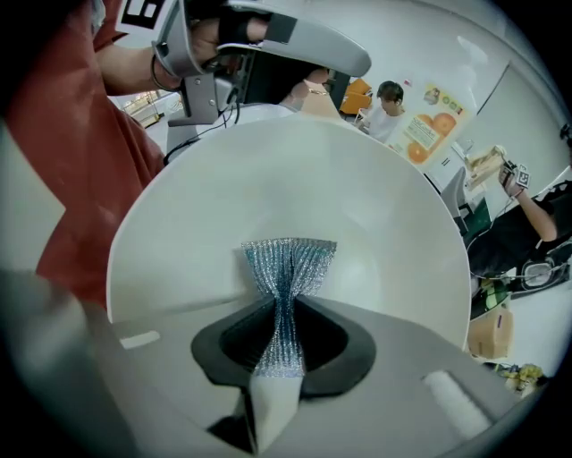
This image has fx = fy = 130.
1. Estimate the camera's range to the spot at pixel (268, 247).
109 mm
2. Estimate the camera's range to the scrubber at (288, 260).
108 mm
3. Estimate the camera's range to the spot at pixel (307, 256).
108 mm
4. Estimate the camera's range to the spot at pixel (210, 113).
98 mm
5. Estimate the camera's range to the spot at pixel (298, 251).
109 mm
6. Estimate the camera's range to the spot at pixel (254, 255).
107 mm
